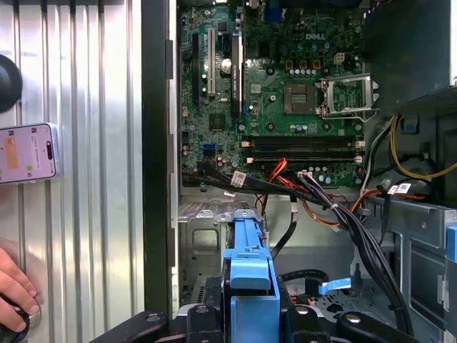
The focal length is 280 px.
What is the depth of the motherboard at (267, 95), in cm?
37.2
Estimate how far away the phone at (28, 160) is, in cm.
38.7
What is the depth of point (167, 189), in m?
0.225
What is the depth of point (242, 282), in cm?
12.1
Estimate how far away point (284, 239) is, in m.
0.350
